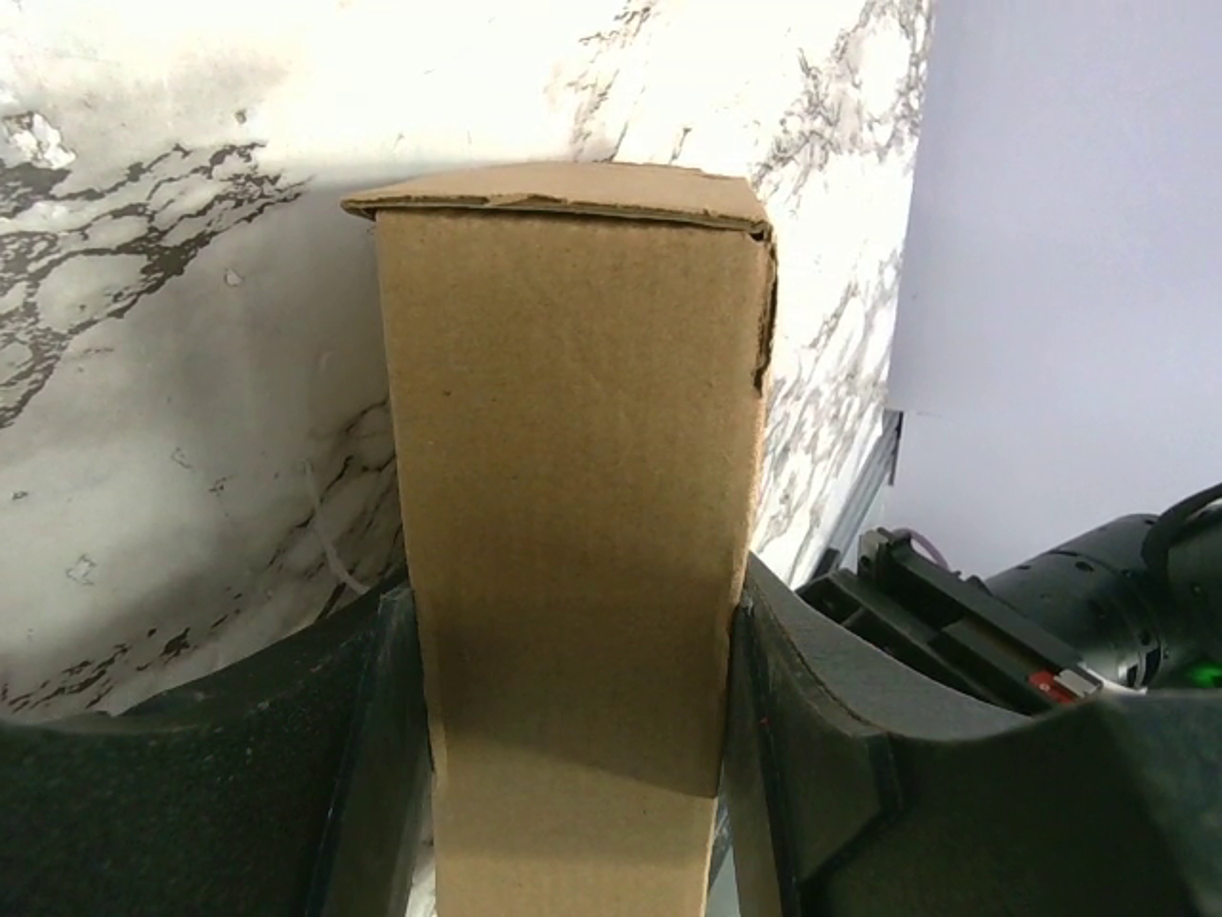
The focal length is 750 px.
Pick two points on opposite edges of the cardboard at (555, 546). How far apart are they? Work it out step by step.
True size ~ 5.0 cm
Opposite edges: (410, 566), (749, 521)
Apparent size = sqrt((749 - 410)**2 + (566 - 521)**2) = 342 px
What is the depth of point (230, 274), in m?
0.116
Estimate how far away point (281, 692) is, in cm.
7.7
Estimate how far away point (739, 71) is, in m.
0.261
